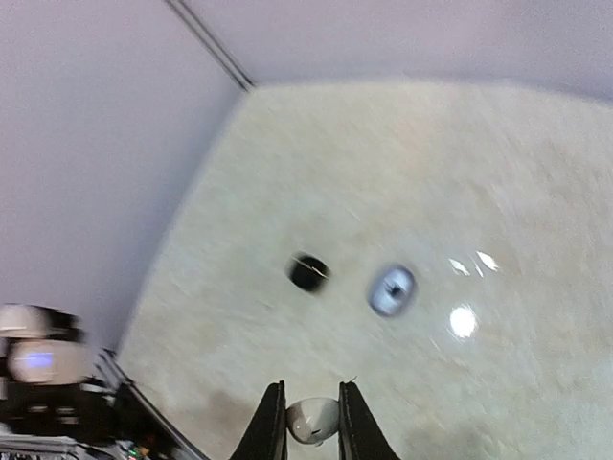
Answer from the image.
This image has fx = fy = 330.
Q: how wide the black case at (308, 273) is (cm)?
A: roughly 5.2 centimeters
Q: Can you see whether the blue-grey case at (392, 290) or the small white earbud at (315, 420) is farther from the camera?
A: the blue-grey case
